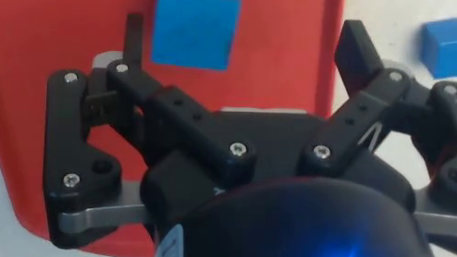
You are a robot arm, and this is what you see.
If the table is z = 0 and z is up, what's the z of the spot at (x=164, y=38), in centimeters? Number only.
7.1
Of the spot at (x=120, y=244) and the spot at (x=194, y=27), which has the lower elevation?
spot at (x=120, y=244)
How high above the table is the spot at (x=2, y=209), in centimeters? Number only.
0.0
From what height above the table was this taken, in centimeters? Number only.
35.5
